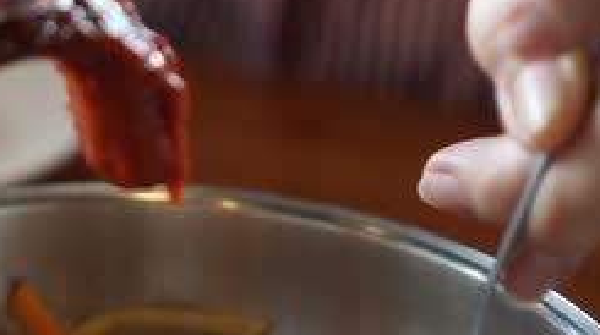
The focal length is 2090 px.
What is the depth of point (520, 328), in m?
0.496
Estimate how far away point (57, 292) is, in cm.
55.9
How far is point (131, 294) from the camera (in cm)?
56.0
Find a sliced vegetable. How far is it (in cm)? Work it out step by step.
Location: (165, 321)
Edges: (74, 328), (263, 321)
Span in the image = √((263 − 74)² + (328 − 321)²) = 189 px
Physical span ≈ 5.0 cm
Distance from the camera = focal length × physical span / span in the image = 2090 × 5.0 / 189 = 55.3 cm
